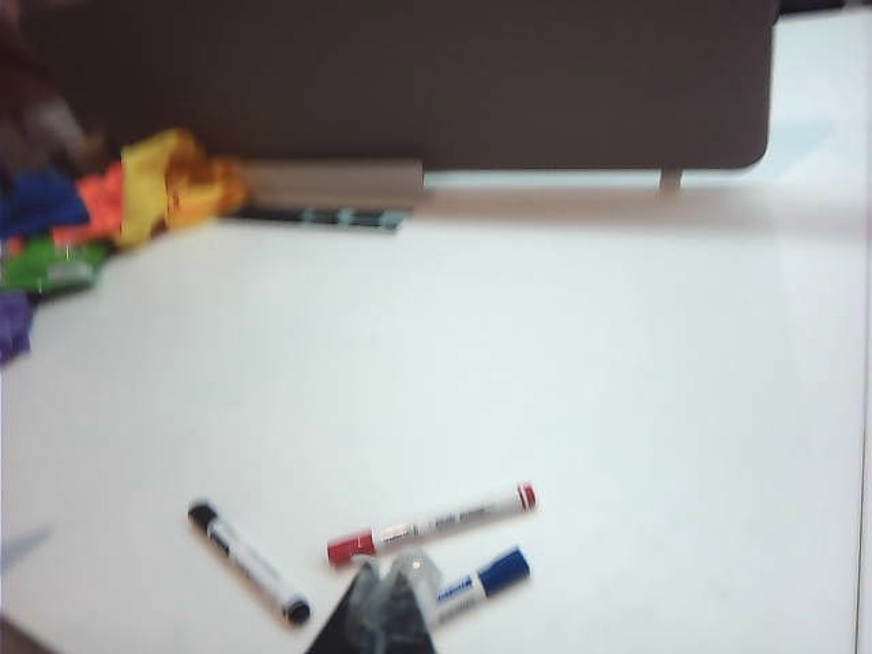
What move do the gripper fingers need, in their own frame, to reach the blue marker at (478, 577)?
A. right: 27 mm, down: 251 mm, forward: 184 mm
B. left: 27 mm, up: 251 mm, forward: 184 mm
C. left: 27 mm, down: 251 mm, forward: 184 mm
D. right: 27 mm, up: 251 mm, forward: 184 mm
=> A
